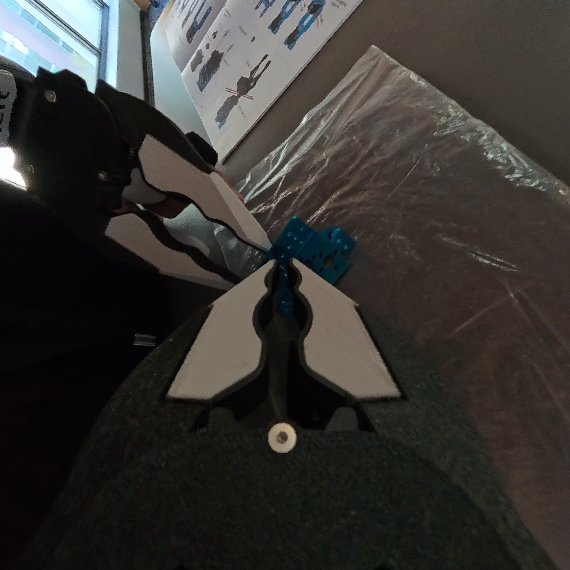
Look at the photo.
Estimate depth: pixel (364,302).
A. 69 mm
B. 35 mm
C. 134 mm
C
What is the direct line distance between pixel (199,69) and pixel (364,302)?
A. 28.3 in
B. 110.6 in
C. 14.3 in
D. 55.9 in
C
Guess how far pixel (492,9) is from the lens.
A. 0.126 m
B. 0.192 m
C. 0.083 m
A
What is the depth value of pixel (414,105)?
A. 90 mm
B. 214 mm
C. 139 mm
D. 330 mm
C
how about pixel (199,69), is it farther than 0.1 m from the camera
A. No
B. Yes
B
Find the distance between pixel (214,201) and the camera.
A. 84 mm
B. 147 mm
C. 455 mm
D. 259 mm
B
